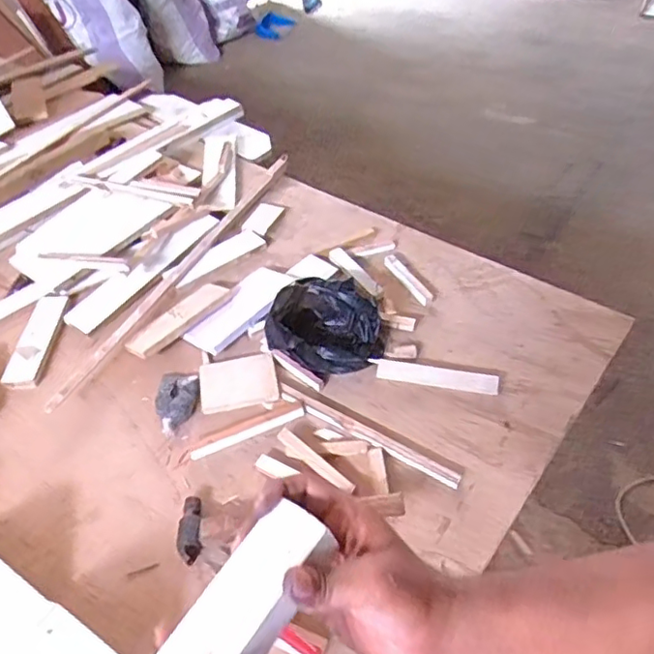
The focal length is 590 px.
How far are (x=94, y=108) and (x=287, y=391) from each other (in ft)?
3.28

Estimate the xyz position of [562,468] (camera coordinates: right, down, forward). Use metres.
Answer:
(0.619, 0.372, 1.561)

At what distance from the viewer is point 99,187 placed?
1290mm

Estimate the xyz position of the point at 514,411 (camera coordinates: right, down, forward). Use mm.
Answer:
(288, 130, 915)

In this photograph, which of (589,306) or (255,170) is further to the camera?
(255,170)

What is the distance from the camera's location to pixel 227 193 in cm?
131.3

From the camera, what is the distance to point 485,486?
0.84m

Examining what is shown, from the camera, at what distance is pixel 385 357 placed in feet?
3.24

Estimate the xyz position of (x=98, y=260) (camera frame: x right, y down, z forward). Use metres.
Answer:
(-0.418, -0.121, 1.085)

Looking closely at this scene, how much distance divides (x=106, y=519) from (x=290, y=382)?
0.34 m

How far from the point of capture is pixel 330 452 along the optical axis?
2.881 ft

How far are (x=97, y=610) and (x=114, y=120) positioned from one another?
1.16m

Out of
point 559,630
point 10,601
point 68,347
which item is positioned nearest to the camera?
point 559,630

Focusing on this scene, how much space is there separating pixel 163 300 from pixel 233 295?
0.455ft

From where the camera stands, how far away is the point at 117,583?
0.76m

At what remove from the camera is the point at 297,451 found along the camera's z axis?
2.860 ft

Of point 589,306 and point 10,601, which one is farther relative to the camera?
point 589,306

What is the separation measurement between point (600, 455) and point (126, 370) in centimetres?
125.1

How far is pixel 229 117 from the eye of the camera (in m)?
1.49

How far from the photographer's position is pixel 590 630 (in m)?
0.37

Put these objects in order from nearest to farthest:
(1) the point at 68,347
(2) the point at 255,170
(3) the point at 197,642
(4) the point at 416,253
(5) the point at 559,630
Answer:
1. (3) the point at 197,642
2. (5) the point at 559,630
3. (1) the point at 68,347
4. (4) the point at 416,253
5. (2) the point at 255,170

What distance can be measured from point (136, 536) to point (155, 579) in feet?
0.25

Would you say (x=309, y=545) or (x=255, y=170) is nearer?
(x=309, y=545)
